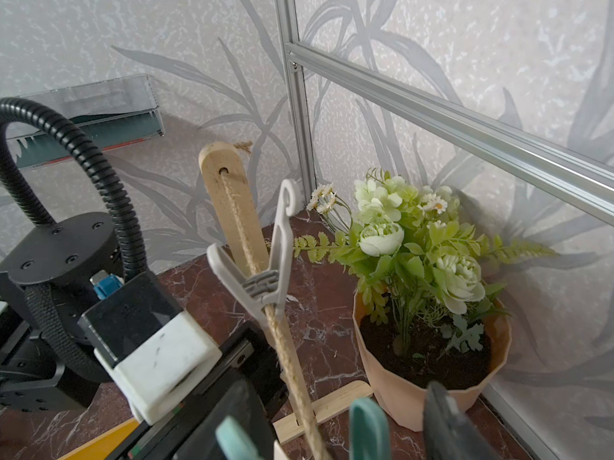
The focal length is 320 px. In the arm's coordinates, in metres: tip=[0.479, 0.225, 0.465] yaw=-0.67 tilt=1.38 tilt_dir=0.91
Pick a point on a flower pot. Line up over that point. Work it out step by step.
Flower pot: at (399, 396)
Spot straight below the gripper: (342, 446)
Offset right in the picture ≈ 0.060 m
Offset up in the picture ≈ 0.140 m
Picture right, in the arm's axes = (cos(yaw), sin(yaw)) = (cos(-0.67), sin(-0.67)) = (0.784, -0.621)
Picture up, in the arm's axes = (-sin(yaw), cos(yaw)) = (0.621, 0.784)
Move = offset right × picture right + offset up × picture up = 0.060 × (0.784, -0.621) + 0.140 × (0.621, 0.784) = (0.134, 0.073) m
Target = tip + move = (0.479, 0.225) + (0.134, 0.073) = (0.613, 0.298) m
Distance to move = √(0.134² + 0.073²) = 0.153 m
Lined up before the move (within 0.02 m)? 0.153 ≥ 0.02, so no
